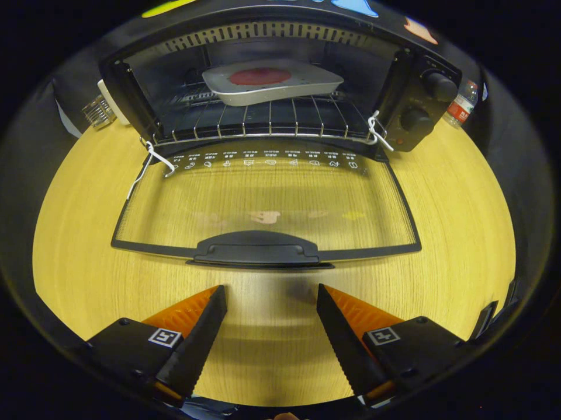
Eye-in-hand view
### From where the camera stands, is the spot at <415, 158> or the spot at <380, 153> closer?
spot at <380, 153>

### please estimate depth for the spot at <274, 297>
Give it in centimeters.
14.4

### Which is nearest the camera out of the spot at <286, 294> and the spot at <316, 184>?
spot at <286, 294>

